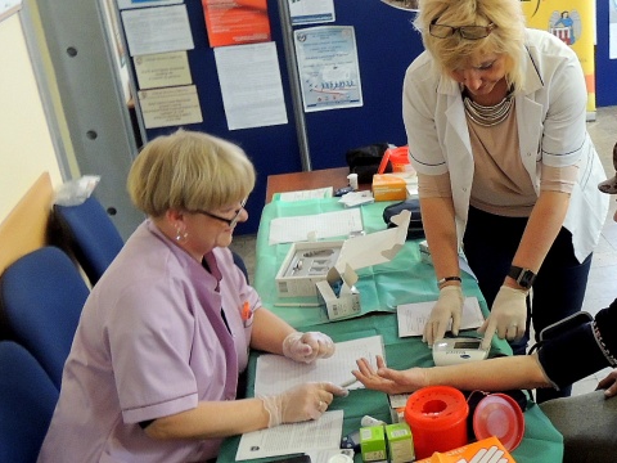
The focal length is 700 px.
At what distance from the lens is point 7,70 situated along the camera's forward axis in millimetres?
2238

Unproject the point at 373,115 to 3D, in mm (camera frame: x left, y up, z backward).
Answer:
(-358, 640, -3812)

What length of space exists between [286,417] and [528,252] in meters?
0.75

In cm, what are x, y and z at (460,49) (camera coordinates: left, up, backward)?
(-33, 39, -148)

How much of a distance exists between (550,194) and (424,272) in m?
0.41

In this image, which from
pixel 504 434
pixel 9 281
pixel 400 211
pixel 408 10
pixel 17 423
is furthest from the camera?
pixel 408 10

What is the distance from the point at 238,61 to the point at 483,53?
240 cm

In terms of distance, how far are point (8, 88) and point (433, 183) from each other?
1.35 m

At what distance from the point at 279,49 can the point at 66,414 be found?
104 inches

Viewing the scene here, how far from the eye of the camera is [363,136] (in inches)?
152

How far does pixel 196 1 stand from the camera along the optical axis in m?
3.61

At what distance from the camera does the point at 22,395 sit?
1538 mm

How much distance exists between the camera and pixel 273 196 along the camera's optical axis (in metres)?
2.67

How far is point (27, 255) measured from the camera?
194 centimetres

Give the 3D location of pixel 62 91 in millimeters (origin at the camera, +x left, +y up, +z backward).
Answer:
(1234, 701, -3566)

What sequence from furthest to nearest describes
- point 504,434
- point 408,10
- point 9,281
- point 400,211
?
point 408,10
point 400,211
point 9,281
point 504,434

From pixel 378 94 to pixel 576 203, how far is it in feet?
6.84

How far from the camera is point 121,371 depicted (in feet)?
4.23

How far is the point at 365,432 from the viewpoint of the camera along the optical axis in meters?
1.23

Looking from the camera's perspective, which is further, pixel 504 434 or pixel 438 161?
pixel 438 161

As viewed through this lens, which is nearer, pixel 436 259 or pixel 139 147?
pixel 436 259

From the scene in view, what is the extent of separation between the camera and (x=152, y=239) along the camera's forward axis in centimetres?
140

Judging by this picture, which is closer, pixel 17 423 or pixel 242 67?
pixel 17 423
